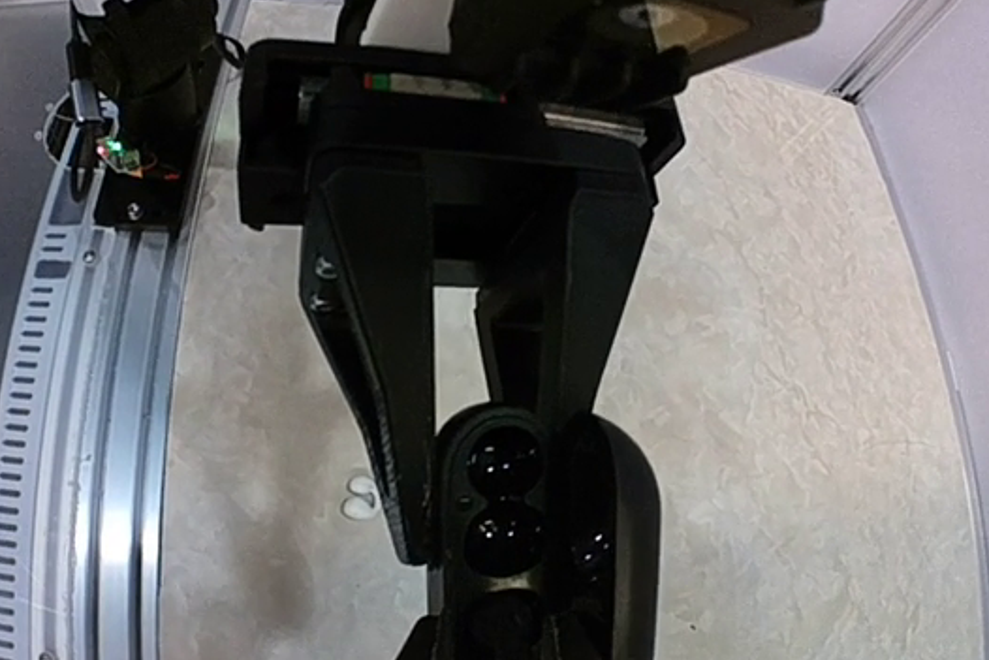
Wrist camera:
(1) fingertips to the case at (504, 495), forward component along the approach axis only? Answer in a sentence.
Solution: Along where the gripper points, the separation between its tips and the case at (504, 495) is 2.9 cm.
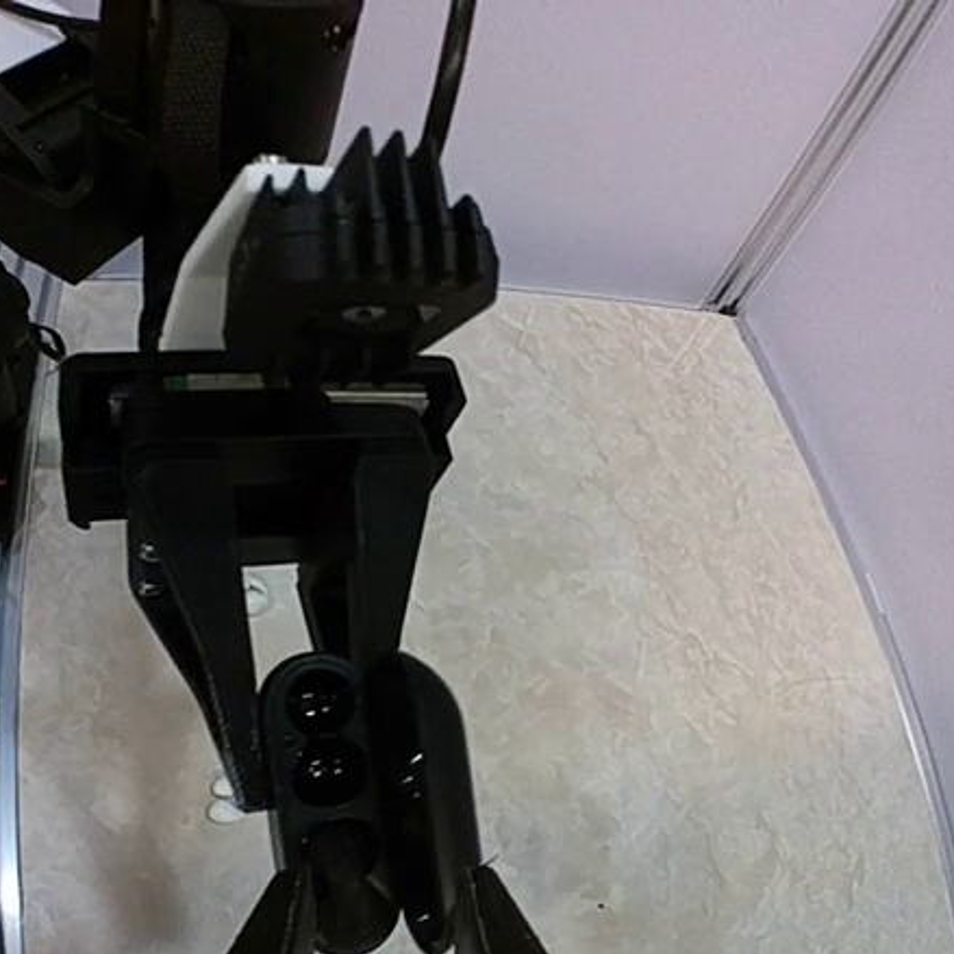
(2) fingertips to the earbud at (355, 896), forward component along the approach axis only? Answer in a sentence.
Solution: Along where the gripper points, the separation between its tips and the earbud at (355, 896) is 2.9 cm.
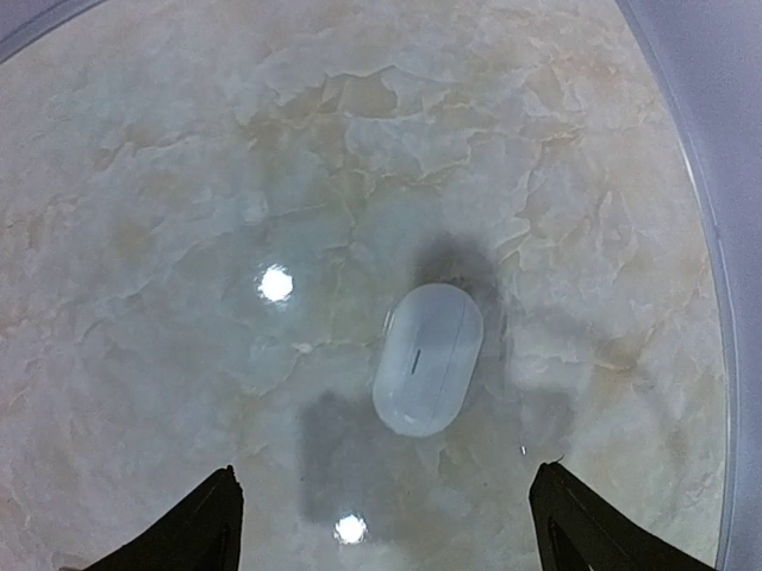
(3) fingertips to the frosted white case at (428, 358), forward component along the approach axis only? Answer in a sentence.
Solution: Along where the gripper points, the separation between its tips and the frosted white case at (428, 358) is 7.2 cm.
